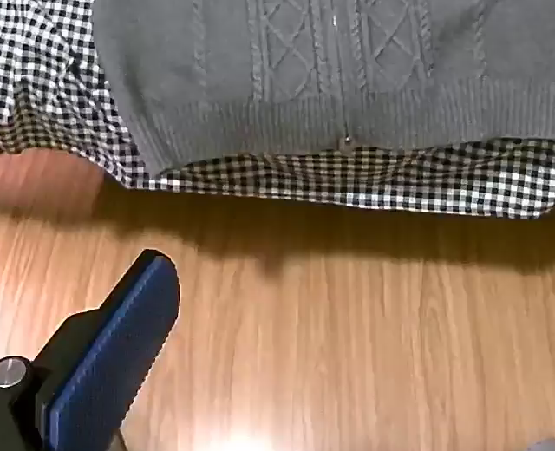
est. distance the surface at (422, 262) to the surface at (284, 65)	0.481 metres
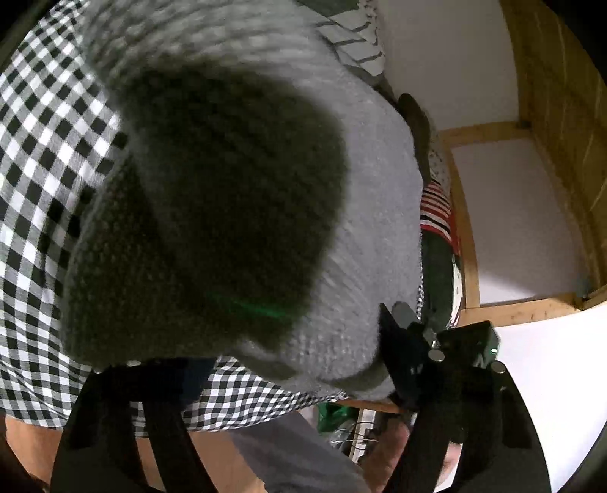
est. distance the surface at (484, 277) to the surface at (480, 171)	0.659 metres
